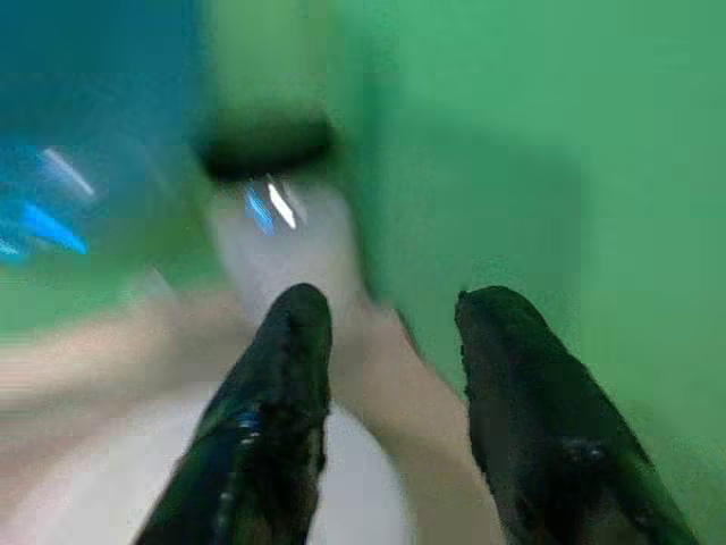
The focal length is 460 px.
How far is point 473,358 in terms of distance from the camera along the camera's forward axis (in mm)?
92

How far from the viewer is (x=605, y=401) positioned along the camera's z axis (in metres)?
0.07

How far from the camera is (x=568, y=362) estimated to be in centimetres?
7.0
